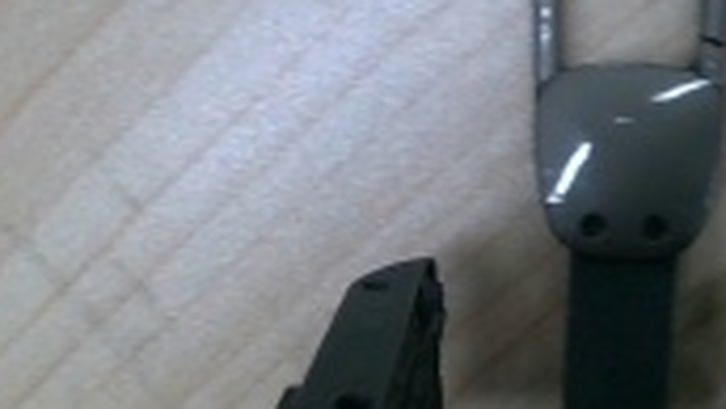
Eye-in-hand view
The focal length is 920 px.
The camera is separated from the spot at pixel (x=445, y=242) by 0.114 m.
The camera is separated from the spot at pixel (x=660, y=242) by 0.084 m.
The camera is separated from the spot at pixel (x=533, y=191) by 0.110 m.
